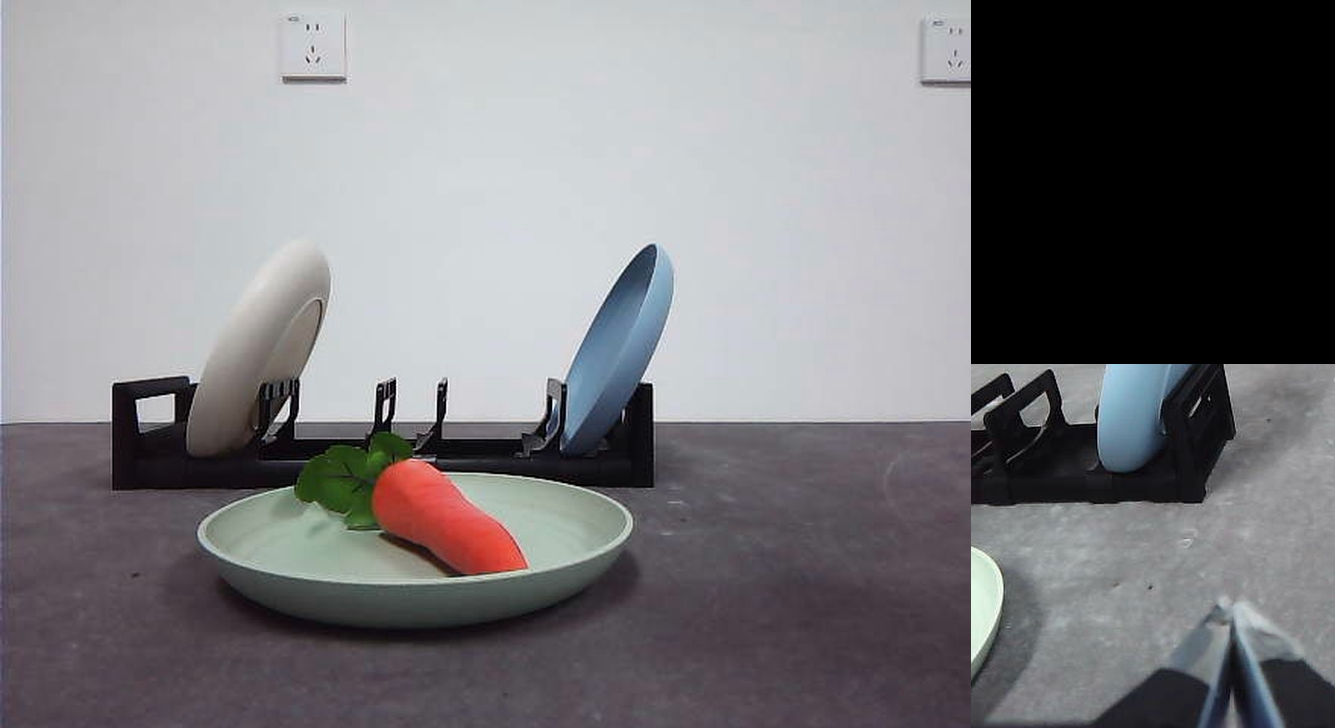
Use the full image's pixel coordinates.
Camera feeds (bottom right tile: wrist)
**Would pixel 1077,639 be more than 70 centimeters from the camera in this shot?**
No.

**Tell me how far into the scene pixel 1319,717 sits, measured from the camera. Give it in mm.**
Roughly 81 millimeters.

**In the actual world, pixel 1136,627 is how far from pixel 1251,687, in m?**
roughly 0.23 meters

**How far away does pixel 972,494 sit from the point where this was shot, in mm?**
About 499 millimeters.

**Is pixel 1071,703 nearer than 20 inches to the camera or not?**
Yes.

